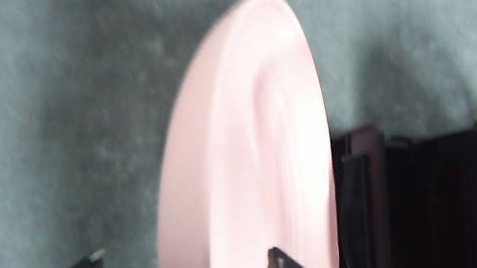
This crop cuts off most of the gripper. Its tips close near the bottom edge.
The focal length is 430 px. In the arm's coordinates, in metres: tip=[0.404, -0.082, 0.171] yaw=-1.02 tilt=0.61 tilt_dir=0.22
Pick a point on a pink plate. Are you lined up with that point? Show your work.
Pink plate: pixel (247, 187)
Going straight down, the gripper lands at: (190, 262)
Gap right in the image ≈ 0.050 m
Gap up in the image ≈ 0.036 m
Image right, in the arm's axes = (cos(yaw), sin(yaw)) = (cos(-1.02), sin(-1.02)) = (0.523, -0.852)
Image up, in the arm's axes = (-sin(yaw), cos(yaw)) = (0.852, 0.523)
Move = gap right * image right + gap up * image up = 0.050 * (0.523, -0.852) + 0.036 * (0.852, 0.523) = (0.057, -0.024) m
New position = tip + move = (0.404, -0.082) + (0.057, -0.024) = (0.461, -0.106) m
Distance to move = sqrt(0.057^2 + (-0.024)^2) = 0.062 m
Lined up (within 0.02 m)? 0.062 >= 0.02, so no
